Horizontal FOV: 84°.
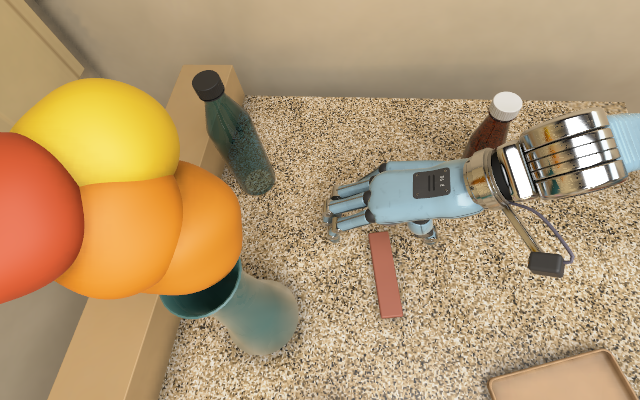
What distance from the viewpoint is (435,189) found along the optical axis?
38.5 cm

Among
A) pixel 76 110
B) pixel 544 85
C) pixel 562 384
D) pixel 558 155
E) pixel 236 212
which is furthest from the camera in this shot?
pixel 544 85

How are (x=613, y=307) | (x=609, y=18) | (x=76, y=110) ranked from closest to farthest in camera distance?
(x=76, y=110) → (x=613, y=307) → (x=609, y=18)

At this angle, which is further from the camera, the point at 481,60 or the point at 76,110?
the point at 481,60

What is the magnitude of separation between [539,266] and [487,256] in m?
0.218

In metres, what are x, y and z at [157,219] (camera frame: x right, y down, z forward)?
(-0.084, 0.010, 0.186)

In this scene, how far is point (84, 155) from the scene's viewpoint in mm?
168

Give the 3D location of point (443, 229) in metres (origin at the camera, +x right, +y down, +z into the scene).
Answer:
(0.193, 0.046, 0.558)

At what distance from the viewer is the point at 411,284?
1.725 ft

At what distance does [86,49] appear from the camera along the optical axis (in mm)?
828

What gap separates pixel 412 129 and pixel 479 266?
0.267 metres

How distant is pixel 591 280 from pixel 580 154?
0.306m

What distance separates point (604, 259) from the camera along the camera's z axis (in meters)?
0.512

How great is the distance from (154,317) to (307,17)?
579mm

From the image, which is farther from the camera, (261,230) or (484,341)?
(261,230)

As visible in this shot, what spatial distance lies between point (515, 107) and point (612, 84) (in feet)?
1.602

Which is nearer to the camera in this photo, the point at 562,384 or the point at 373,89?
the point at 562,384

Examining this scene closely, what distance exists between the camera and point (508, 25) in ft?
2.118

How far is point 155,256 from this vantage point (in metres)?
0.185

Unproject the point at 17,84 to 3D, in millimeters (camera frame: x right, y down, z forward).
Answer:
(-553, -211, 653)

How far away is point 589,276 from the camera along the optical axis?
50.4cm

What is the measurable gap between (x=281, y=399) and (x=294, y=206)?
286mm

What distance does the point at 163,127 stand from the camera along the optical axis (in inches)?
7.69
